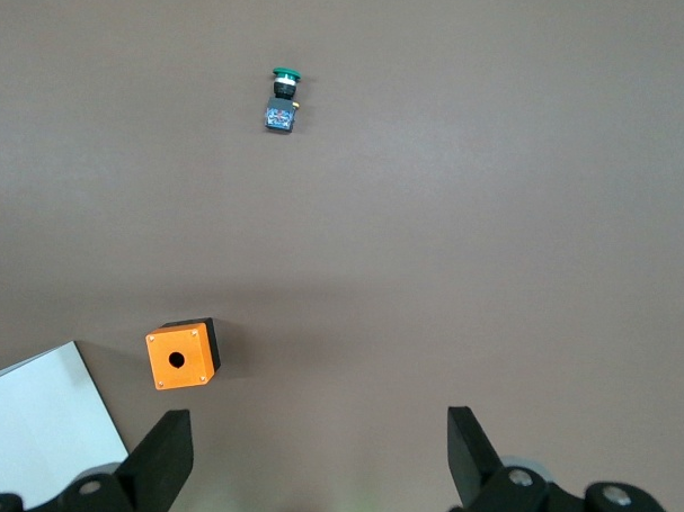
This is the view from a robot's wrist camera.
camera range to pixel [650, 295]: 62.1 centimeters
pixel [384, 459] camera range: 66.4 centimeters
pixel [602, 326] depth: 62.9 centimeters
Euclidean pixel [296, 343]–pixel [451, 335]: 22.8 centimeters
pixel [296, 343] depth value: 64.6 centimeters
